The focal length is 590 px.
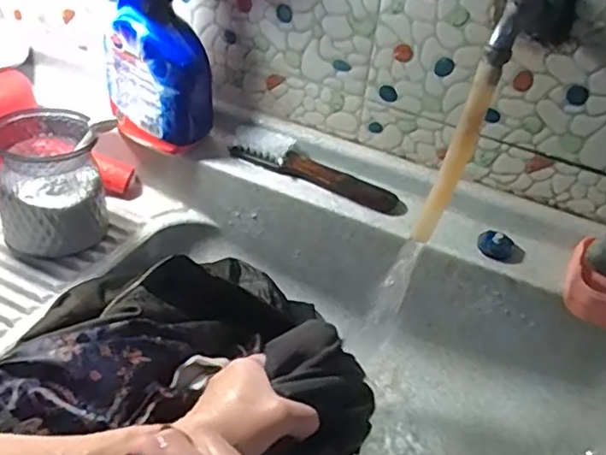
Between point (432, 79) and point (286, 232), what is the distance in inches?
9.04

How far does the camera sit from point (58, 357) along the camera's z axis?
19.62 inches

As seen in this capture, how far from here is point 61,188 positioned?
23.05 inches

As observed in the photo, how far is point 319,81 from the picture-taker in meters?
0.645

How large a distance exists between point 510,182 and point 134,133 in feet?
1.376

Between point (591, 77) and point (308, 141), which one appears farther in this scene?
point (308, 141)

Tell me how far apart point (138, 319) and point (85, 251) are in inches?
4.57

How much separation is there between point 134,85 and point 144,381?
0.320 metres

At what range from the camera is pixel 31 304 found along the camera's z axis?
1.877ft

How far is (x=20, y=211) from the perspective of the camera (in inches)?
23.25

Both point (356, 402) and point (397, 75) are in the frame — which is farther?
point (397, 75)

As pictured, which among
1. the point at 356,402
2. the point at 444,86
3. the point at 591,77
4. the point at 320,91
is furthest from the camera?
the point at 320,91

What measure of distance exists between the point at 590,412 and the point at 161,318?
1.444 feet

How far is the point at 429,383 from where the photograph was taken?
680 millimetres

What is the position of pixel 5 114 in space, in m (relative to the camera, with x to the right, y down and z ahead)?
(-0.309, -0.118, 0.615)

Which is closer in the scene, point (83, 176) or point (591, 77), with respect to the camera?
point (591, 77)

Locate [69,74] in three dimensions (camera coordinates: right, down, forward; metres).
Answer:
(-0.311, -0.203, 0.789)

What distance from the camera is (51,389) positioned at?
1.588 feet

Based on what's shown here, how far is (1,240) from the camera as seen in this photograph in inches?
25.61

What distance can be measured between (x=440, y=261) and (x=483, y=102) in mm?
185

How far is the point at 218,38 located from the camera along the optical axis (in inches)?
26.18

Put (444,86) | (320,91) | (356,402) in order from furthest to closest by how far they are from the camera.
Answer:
(320,91)
(444,86)
(356,402)

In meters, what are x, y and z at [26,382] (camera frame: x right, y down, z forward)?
(-0.225, 0.127, 0.484)
